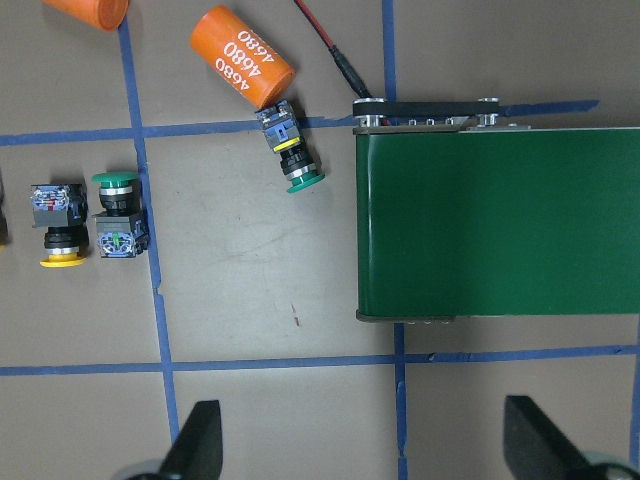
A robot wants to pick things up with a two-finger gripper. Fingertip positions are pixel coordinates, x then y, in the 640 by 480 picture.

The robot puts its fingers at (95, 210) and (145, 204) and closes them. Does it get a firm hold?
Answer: Yes

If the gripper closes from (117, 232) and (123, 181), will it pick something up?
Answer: No

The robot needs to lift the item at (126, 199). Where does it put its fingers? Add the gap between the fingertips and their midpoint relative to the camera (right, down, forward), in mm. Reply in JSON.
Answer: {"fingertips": [[99, 171], [147, 255]], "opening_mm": 90, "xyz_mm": [-191, -27, 447]}

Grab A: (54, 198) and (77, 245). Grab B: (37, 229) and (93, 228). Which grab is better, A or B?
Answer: B

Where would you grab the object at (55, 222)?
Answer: [[42, 180], [89, 263]]

